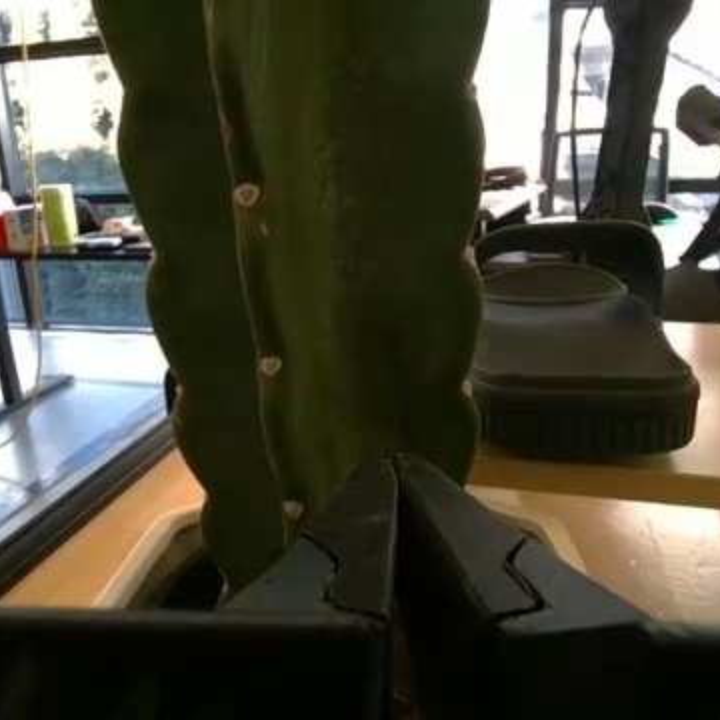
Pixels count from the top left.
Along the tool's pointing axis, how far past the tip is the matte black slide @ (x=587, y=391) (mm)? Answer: approx. 92 millimeters
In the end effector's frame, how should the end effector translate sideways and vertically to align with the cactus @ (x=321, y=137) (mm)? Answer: 10 millimeters left and 55 millimeters up
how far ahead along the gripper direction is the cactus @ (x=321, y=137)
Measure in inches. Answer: approx. 0.4 inches
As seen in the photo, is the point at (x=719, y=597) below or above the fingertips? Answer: below
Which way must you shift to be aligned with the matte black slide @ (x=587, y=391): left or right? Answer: right
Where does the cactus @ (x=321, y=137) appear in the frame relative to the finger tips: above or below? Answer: above
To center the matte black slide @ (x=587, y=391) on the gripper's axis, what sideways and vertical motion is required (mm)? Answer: 74 millimeters right and 21 millimeters down
